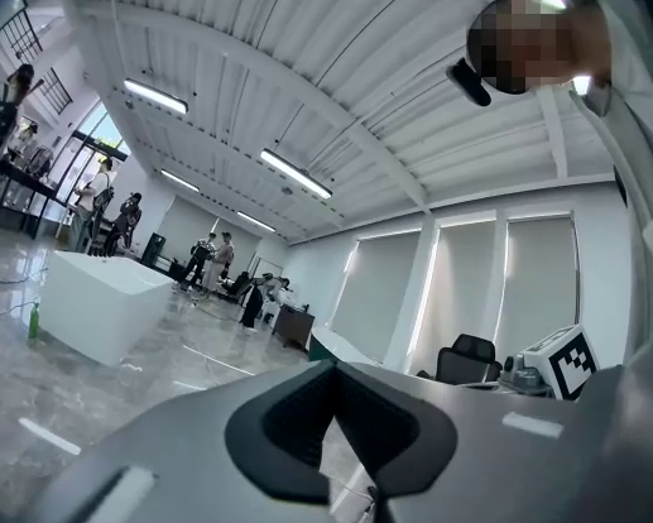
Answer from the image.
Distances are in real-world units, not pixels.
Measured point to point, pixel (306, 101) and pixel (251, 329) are 395.7 centimeters apart.
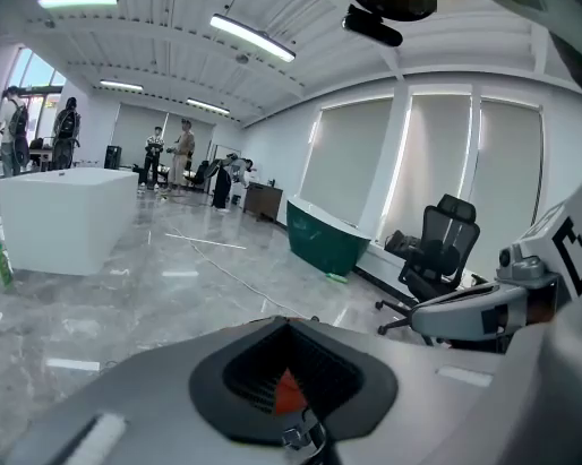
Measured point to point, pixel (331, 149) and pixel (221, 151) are 391.0 centimeters apart.
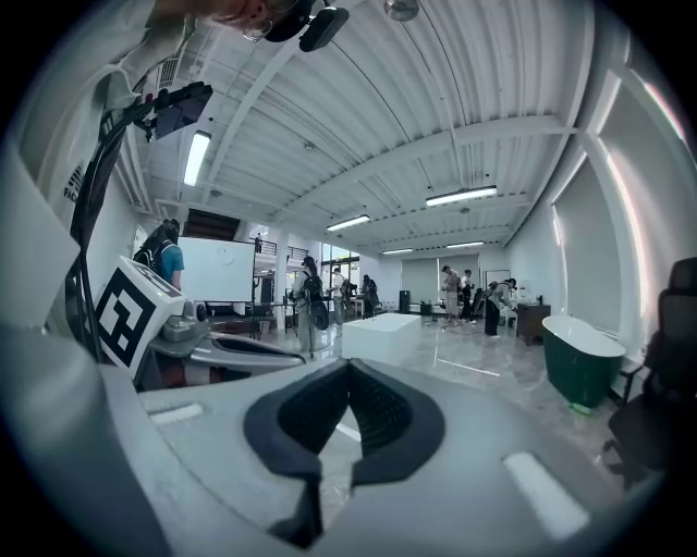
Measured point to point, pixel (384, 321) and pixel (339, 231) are 307.6 centimeters apart.
